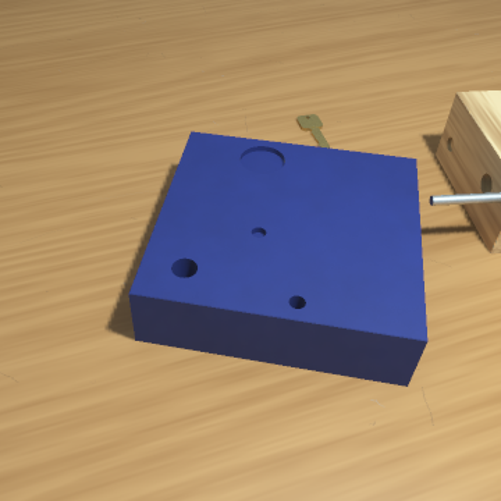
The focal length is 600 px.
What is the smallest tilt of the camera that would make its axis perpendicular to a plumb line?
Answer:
46 deg
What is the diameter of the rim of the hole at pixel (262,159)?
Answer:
3cm
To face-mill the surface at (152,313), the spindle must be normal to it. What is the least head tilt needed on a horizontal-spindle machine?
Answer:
0 deg
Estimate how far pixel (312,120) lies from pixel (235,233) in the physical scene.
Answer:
20cm
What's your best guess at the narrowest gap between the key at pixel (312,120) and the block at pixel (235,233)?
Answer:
6cm
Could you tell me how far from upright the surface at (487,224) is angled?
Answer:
0 deg
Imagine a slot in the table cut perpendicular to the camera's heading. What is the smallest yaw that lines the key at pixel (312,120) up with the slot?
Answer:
75 deg
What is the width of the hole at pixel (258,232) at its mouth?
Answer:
1cm
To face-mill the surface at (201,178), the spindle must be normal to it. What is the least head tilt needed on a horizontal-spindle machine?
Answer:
90 deg
